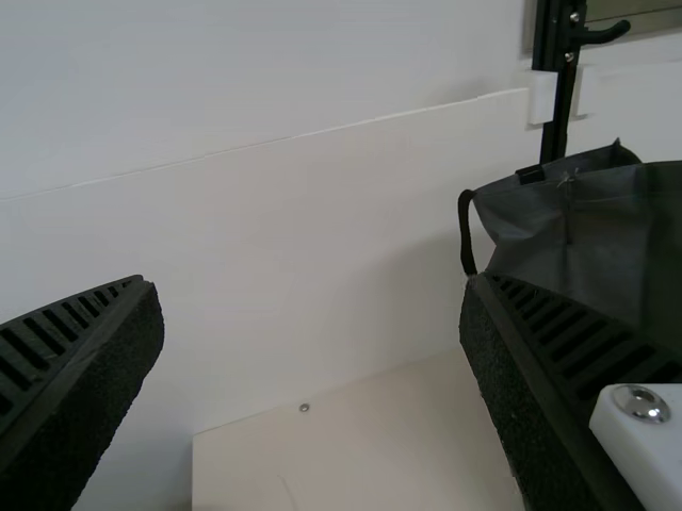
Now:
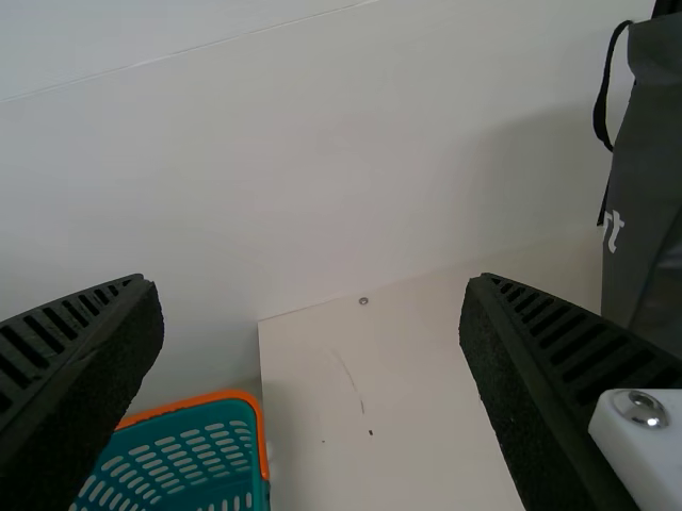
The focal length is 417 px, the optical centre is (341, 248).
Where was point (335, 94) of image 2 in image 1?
[272, 210]
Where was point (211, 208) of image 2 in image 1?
hidden
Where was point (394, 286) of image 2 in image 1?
[337, 392]
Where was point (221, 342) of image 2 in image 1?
[150, 463]
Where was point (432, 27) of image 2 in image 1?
[358, 154]
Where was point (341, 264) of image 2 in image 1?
[282, 371]
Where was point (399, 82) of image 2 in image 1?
[331, 200]
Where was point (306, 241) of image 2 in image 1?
[245, 349]
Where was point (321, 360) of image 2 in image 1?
[260, 479]
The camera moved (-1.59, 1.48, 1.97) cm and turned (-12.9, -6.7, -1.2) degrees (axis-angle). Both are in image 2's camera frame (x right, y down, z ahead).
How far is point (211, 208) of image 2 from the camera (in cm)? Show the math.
Match in image 1: hidden, so can't triangulate
Estimated depth ~ 51.4 cm
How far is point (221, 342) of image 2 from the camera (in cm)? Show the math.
Match in image 1: (150, 463)
Lens distortion: small
Corrected for the turn = (150, 463) rotated by (12.9, 6.7, 1.2) degrees = (216, 346)
Shift in x = 216 - 221 = -5 px, too small to triangulate
Estimated depth ~ 66.0 cm
